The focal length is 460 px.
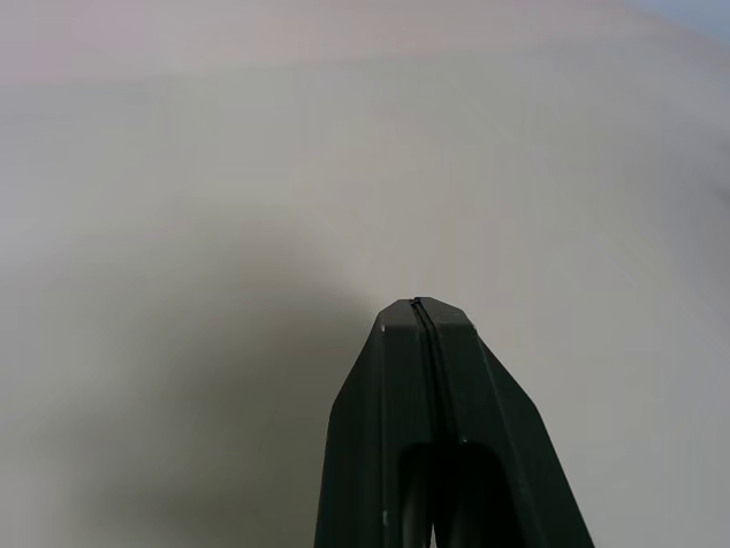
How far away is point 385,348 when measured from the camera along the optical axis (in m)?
0.07

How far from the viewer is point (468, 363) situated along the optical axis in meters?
0.07

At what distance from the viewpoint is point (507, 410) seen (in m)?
0.06

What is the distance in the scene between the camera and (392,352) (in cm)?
6.8

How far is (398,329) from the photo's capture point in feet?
0.24

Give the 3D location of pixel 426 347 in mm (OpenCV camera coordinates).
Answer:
(10, 11, 71)

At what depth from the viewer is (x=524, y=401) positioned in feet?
0.21

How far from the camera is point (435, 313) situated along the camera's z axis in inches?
3.03

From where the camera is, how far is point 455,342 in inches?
2.73

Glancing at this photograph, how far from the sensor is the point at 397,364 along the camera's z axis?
66 mm
